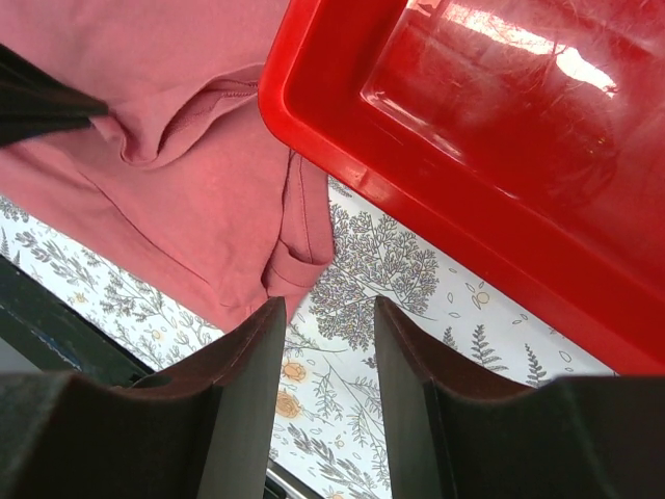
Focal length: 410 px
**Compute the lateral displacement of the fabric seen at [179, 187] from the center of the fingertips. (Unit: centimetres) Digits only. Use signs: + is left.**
+11.5

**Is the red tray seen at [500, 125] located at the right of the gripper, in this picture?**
yes

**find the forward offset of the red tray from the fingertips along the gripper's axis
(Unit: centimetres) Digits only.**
10.4

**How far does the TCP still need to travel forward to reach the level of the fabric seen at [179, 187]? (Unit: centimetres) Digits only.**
15.3

